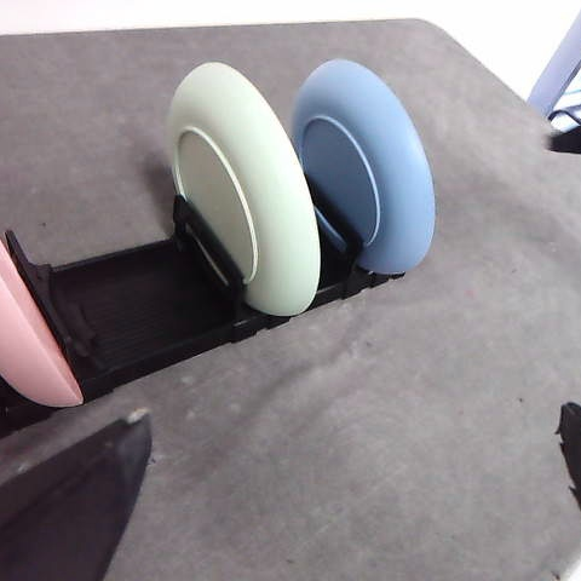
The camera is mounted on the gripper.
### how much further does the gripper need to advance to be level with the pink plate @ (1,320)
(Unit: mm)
~137 mm

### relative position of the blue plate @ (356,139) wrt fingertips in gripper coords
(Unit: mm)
Left: 1 mm, up: 31 mm, forward: 343 mm

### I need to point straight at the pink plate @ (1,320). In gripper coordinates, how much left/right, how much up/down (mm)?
Left: 170 mm, down: 34 mm

